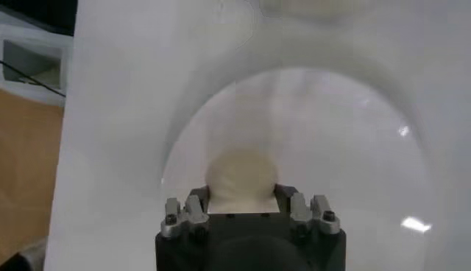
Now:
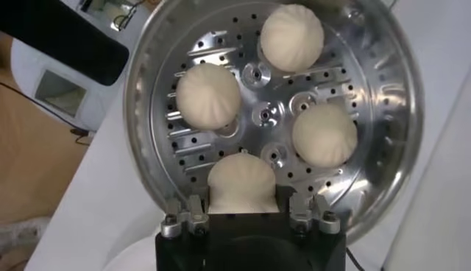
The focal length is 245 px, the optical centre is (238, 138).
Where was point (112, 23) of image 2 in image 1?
out of view
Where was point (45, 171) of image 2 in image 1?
[51, 172]
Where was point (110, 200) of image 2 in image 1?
[143, 78]
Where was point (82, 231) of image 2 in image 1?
[119, 132]
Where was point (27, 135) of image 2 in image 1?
[15, 138]
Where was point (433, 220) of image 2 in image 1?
out of view
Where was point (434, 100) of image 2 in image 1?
out of view
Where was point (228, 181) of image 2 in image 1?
moved
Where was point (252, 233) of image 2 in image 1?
on the gripper
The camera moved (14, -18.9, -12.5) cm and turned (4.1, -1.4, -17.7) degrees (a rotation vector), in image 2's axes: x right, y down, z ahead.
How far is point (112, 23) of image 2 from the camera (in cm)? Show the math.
Match in image 1: out of view, so can't triangulate
Estimated depth ≈ 101.3 cm
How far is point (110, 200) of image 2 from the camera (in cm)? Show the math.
Match in image 1: (143, 78)
Lens distortion: small
Without the rotation = (143, 78) rotated by (-4.1, 1.4, 17.7) degrees = (171, 72)
Parallax in y = 72 − 200 = -128 px
Pixels from centre = 72 − 138 = -66 px
Depth = (focal length × move down − pixels from centre × move ahead) / parallax = (245 × (-18.9) − (-66) × (-12.5)) / (-128) = (-4630.5 − 825) / (-128) = -5455.5 / (-128) = 42.6 cm
